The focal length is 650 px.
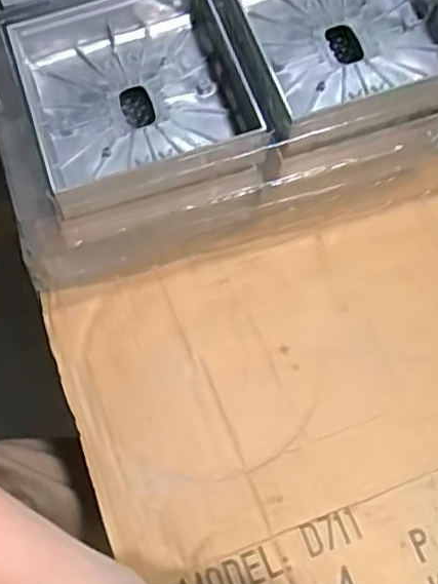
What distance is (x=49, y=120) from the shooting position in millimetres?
440

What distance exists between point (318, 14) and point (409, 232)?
17.2 centimetres

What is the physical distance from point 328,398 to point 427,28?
270mm

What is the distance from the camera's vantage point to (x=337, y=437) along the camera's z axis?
1.446ft

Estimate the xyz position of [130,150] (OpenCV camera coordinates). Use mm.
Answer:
(-59, -93, 431)

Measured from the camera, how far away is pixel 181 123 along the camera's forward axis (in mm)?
440

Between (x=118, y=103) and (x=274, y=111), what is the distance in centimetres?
11.1

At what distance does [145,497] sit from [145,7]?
0.338m

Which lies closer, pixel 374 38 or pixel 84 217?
pixel 84 217

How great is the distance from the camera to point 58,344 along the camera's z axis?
1.527ft

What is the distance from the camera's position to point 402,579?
0.406 m

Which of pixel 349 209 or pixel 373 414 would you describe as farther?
pixel 349 209

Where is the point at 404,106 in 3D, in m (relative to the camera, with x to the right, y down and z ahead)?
(0.119, -0.119, 0.427)

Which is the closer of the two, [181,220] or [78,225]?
[78,225]

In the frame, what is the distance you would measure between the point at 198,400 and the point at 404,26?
302 mm

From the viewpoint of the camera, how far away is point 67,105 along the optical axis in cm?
44.6

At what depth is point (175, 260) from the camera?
0.488m

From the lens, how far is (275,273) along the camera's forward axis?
0.487 meters

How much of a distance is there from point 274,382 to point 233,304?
0.065 m

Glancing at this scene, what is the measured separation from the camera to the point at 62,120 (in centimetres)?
43.8

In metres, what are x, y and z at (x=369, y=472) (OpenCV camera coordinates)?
(0.098, 0.118, 0.430)
